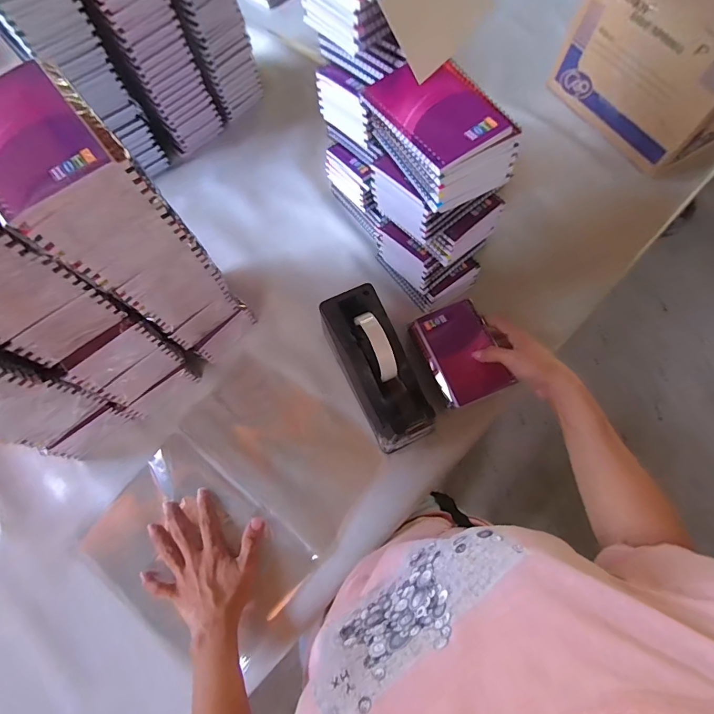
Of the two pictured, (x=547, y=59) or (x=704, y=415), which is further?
(x=704, y=415)

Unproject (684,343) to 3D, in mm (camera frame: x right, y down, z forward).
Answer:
(1176, -50, 1433)

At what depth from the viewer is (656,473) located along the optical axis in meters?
1.34

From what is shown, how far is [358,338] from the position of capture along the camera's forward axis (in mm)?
498

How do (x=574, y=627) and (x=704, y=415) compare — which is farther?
(x=704, y=415)

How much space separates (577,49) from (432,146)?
0.55 metres

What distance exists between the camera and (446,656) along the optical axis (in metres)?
0.23

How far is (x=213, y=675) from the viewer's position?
1.269 ft

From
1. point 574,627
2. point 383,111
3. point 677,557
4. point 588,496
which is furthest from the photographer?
point 588,496

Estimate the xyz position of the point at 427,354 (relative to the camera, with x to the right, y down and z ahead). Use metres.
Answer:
(0.094, -0.004, 0.528)

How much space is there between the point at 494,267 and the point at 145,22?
65.4 cm

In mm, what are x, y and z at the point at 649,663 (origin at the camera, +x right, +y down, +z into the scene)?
(135, 142, 184)

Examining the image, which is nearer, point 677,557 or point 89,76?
point 677,557

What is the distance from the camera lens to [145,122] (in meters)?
0.63

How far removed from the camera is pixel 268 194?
27.27 inches

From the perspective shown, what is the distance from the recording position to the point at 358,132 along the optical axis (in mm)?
499

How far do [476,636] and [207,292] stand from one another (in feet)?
1.37

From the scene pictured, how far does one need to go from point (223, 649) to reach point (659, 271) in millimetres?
1720

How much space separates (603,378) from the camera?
1.37 metres

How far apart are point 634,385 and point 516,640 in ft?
4.79

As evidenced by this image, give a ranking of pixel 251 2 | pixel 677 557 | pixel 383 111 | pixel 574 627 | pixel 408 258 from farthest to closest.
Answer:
pixel 251 2 > pixel 408 258 > pixel 383 111 > pixel 677 557 > pixel 574 627

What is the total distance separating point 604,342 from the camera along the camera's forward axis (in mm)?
1380

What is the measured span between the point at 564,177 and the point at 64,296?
0.75 m
